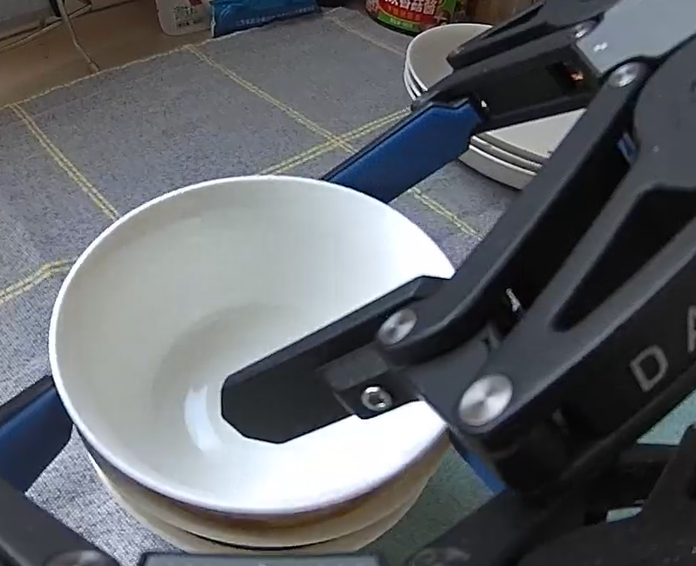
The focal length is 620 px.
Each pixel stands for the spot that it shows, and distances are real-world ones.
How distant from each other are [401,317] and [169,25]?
457mm

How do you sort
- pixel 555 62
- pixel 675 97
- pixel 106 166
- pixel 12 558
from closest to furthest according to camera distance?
1. pixel 12 558
2. pixel 675 97
3. pixel 555 62
4. pixel 106 166

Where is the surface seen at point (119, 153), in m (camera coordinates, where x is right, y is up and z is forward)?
(-0.132, 0.075, 0.337)

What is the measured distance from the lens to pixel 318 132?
0.387 m

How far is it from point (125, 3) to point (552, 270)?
0.529 meters

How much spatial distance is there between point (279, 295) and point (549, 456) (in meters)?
0.128

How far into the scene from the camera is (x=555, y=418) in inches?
2.79

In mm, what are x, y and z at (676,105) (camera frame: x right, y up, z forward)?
(52, 26, 83)

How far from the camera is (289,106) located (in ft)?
1.324

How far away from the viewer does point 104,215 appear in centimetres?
30.0

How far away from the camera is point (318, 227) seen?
0.612 feet

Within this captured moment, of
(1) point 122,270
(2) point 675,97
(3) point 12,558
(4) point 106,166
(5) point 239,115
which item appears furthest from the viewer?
(5) point 239,115

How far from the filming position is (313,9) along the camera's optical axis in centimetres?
51.5

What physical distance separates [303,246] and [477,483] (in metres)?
0.120

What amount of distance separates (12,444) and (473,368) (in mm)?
83

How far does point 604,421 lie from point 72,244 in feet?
0.889

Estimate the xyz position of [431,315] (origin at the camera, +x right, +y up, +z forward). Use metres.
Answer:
(0.012, -0.005, 0.089)

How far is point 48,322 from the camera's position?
0.246 meters

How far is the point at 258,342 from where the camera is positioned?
18.8 cm

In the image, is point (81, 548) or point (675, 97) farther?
point (675, 97)

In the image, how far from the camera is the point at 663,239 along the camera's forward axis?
2.95 inches

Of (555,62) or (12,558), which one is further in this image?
(555,62)
